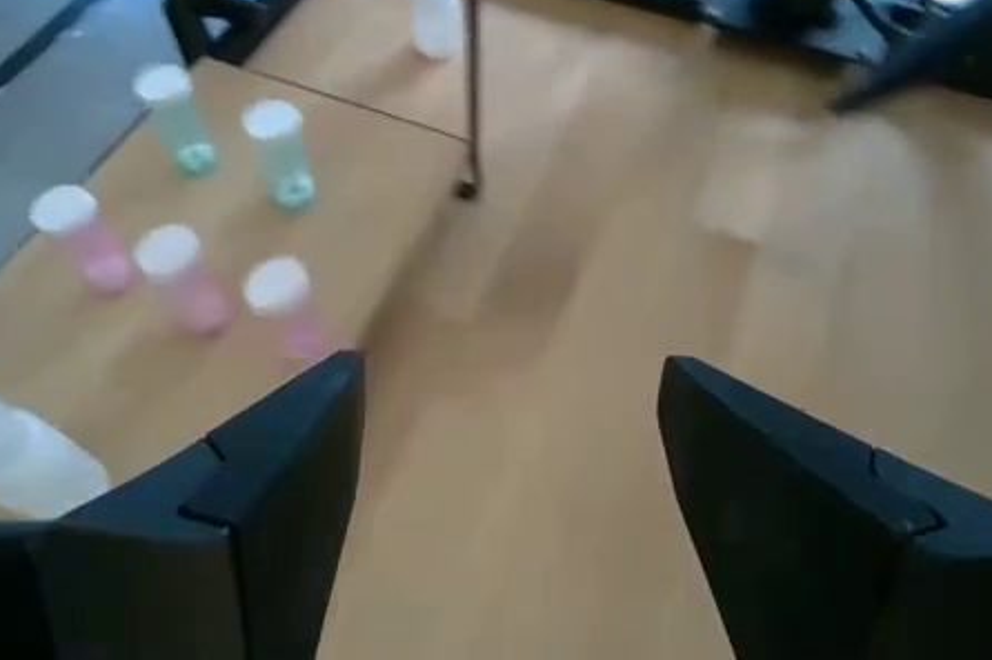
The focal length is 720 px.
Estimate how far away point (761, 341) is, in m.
0.404
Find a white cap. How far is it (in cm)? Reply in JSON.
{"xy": [279, 283], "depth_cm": 30.1}
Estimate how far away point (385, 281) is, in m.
0.376
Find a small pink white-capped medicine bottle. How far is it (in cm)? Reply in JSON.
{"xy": [170, 247], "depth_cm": 31.5}
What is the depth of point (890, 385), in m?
0.387
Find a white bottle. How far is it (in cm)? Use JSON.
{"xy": [437, 7], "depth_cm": 50.4}
